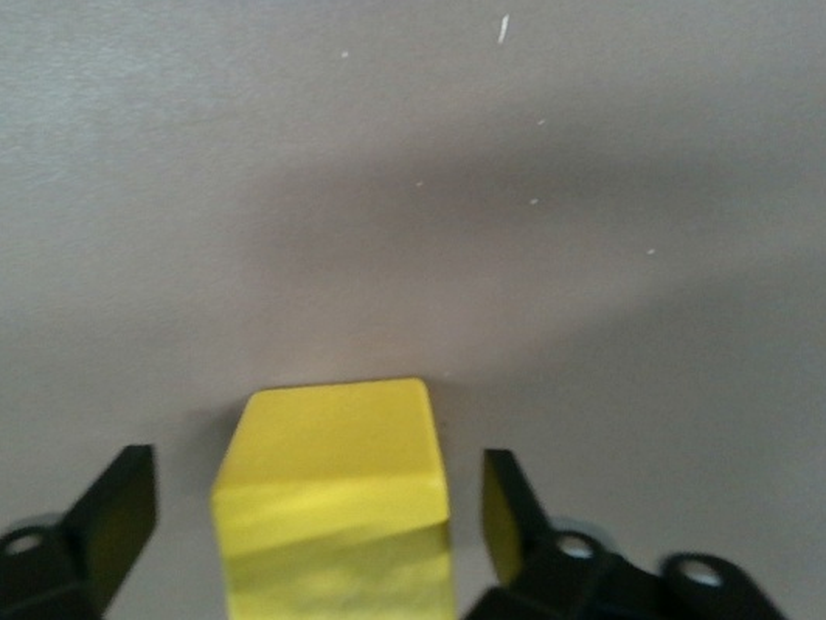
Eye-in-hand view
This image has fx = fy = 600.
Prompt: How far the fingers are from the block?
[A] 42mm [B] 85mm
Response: A

